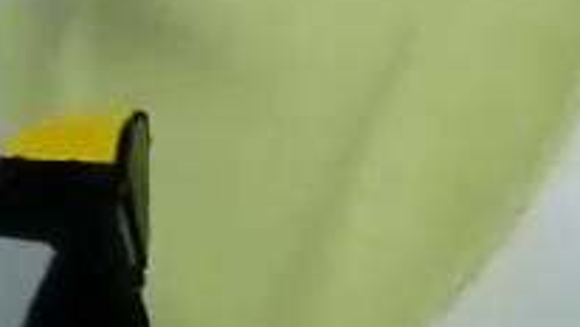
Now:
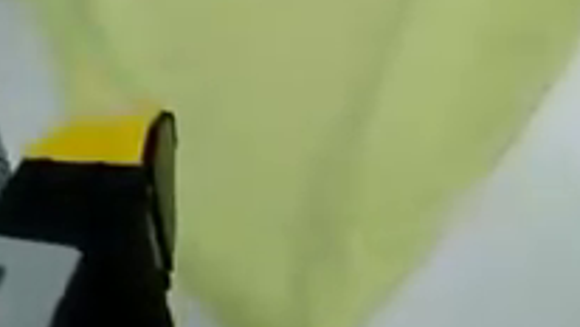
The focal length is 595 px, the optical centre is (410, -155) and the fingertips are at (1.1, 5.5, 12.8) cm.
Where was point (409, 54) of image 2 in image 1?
[358, 211]
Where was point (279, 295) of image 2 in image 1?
out of view
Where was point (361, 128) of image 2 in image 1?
[314, 276]
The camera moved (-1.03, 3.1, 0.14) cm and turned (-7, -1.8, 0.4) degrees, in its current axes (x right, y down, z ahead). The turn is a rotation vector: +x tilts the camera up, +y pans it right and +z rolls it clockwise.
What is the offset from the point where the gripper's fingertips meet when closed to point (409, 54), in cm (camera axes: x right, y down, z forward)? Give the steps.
Same point in image 1: (358, 211)
Lens distortion: too large to triangulate
Depth by eye ≈ 17.3 cm
Right of the camera ≈ 0.0 cm
Down from the camera ≈ 6.4 cm
From the fingertips = (right, down, depth) - fingertips = (0.0, 6.4, 17.3) - (1.1, 5.5, 12.8) = (-1.1, 0.9, 4.5) cm
Between the fingers? no
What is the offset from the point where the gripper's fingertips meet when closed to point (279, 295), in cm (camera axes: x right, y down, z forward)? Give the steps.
Same point in image 1: out of view, so can't triangulate
Depth by eye ≈ 12.0 cm
Right of the camera ≈ -3.4 cm
Down from the camera ≈ 11.8 cm
From the fingertips = (right, down, depth) - fingertips = (-3.4, 11.8, 12.0) - (1.1, 5.5, 12.8) = (-4.5, 6.3, -0.8) cm
Between the fingers? no
